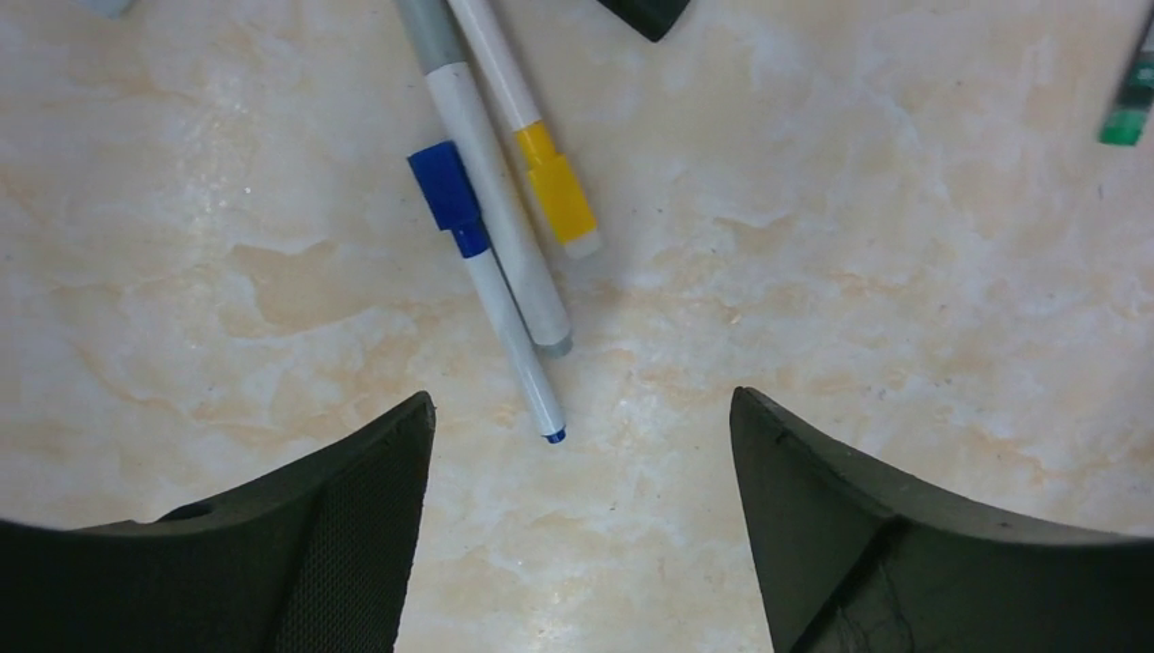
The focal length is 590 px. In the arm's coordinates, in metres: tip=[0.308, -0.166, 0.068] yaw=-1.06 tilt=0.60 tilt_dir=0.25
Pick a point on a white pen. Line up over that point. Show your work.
White pen: at (438, 170)
Spot straight below the gripper: (563, 349)
Error right in the image ≈ -0.035 m
Error up in the image ≈ 0.055 m
Image right, in the arm's axes = (cos(yaw), sin(yaw)) = (cos(-1.06), sin(-1.06)) = (0.489, -0.872)
Image up, in the arm's axes = (-sin(yaw), cos(yaw)) = (0.872, 0.489)
Move = error right × image right + error up × image up = -0.035 × (0.489, -0.872) + 0.055 × (0.872, 0.489) = (0.031, 0.057) m
Target = tip + move = (0.308, -0.166) + (0.031, 0.057) = (0.339, -0.109) m
Length of the move = √(0.031² + 0.057²) = 0.065 m
Already lined up (within 0.02 m)? 0.065 ≥ 0.02, so no
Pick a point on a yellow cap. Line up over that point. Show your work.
Yellow cap: at (554, 182)
Spot straight below the gripper: (563, 349)
Error right in the image ≈ -0.002 m
Error up in the image ≈ 0.052 m
Image right, in the arm's axes = (cos(yaw), sin(yaw)) = (cos(-1.06), sin(-1.06)) = (0.489, -0.872)
Image up, in the arm's axes = (-sin(yaw), cos(yaw)) = (0.872, 0.489)
Move = error right × image right + error up × image up = -0.002 × (0.489, -0.872) + 0.052 × (0.872, 0.489) = (0.044, 0.027) m
Target = tip + move = (0.308, -0.166) + (0.044, 0.027) = (0.352, -0.139) m
Length of the move = √(0.044² + 0.027²) = 0.052 m
Already lined up (within 0.02 m)? 0.052 ≥ 0.02, so no
